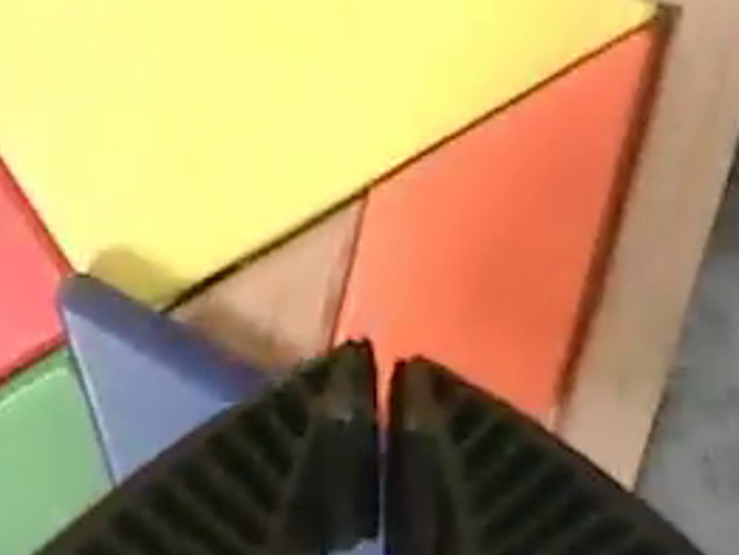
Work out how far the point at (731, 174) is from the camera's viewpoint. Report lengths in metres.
That's 0.145 m.
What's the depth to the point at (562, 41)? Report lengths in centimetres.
Estimated at 13.5 cm.
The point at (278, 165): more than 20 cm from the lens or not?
No
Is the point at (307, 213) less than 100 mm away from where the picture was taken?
No
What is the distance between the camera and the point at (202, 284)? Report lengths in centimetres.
14.7 cm from the camera.
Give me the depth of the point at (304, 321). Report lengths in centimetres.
The camera is 14.6 cm from the point at (304, 321).
